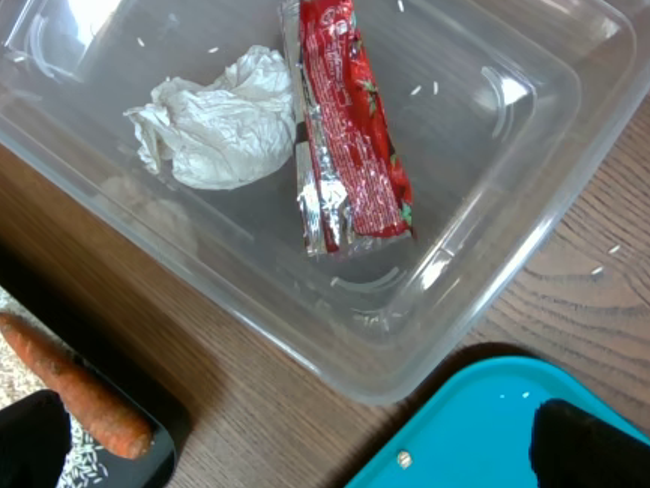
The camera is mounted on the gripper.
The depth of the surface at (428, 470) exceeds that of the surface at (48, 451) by twenty-one centimetres.
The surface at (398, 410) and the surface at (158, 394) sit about fifteen centimetres from each other.
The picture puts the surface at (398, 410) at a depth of thirty centimetres.
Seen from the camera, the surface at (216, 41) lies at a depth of twenty-nine centimetres.
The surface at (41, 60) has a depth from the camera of thirty centimetres.
